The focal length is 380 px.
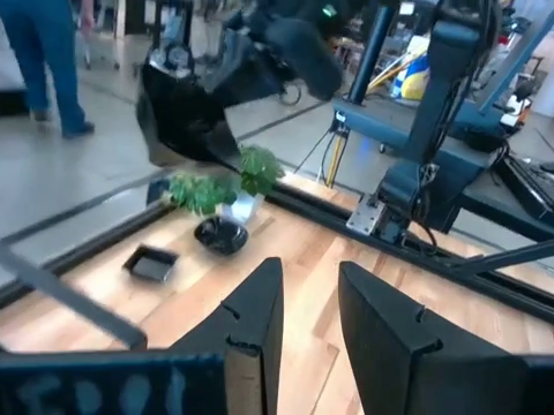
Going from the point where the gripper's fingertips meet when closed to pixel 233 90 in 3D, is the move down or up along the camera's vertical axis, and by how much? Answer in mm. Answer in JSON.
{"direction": "up", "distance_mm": 124}

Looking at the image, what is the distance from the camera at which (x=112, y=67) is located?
445.3 centimetres

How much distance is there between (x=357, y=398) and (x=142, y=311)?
0.920ft

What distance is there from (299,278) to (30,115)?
312.6 cm

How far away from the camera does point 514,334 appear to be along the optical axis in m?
0.586

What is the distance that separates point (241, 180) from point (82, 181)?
79.29 inches

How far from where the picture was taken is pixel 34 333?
41.0 centimetres

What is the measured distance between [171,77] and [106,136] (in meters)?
2.885

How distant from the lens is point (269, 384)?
0.239 ft

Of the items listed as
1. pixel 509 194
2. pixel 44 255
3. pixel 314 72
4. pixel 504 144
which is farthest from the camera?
pixel 44 255

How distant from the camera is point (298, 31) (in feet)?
0.844

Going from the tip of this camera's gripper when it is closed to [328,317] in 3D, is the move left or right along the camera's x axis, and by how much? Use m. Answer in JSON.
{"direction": "right", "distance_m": 0.062}

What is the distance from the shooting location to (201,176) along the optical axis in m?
0.658

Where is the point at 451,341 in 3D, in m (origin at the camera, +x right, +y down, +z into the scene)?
(0.029, 0.022, 0.061)

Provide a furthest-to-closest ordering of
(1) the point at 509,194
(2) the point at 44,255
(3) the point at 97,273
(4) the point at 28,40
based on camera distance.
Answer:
(4) the point at 28,40
(2) the point at 44,255
(1) the point at 509,194
(3) the point at 97,273

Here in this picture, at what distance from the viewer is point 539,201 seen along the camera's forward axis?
2.859 ft

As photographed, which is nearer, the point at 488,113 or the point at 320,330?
the point at 320,330

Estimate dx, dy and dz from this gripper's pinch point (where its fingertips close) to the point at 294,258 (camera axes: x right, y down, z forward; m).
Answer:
(0.019, 0.068, 0.528)

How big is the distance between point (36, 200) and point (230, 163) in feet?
6.913

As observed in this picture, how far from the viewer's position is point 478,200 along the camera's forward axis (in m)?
0.923

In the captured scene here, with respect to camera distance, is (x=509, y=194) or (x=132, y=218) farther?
(x=509, y=194)

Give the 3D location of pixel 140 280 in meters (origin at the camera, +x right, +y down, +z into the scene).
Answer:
(-0.188, 0.101, 0.514)

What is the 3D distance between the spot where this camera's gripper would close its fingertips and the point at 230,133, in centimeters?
26.5

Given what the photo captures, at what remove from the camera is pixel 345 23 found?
1.089ft

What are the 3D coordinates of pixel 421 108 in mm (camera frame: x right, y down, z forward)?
(231, -157, 593)

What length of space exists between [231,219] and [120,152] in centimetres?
232.9

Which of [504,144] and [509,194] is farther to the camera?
[504,144]
